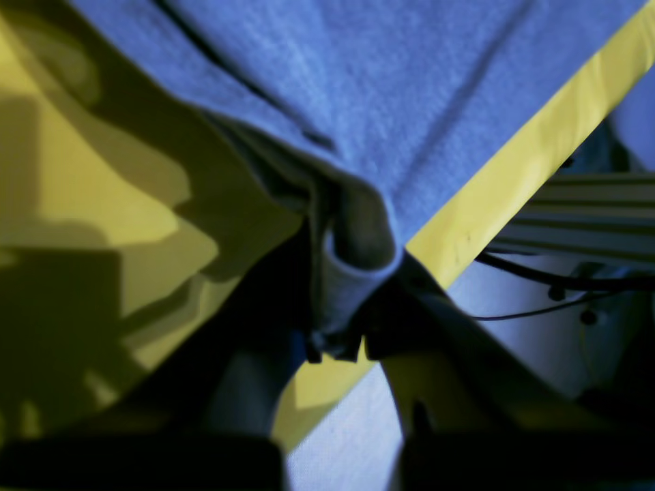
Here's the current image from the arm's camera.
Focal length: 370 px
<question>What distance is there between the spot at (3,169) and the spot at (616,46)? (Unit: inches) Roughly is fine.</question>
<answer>About 14 in.</answer>
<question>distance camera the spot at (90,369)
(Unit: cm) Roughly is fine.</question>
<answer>About 11 cm.</answer>
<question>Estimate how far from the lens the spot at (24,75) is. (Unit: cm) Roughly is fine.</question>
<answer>About 9 cm.</answer>
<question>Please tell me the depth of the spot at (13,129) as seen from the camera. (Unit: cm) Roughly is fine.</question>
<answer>About 9 cm.</answer>
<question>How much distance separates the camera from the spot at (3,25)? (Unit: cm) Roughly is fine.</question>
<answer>About 9 cm.</answer>
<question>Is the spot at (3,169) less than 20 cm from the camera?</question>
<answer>Yes.</answer>
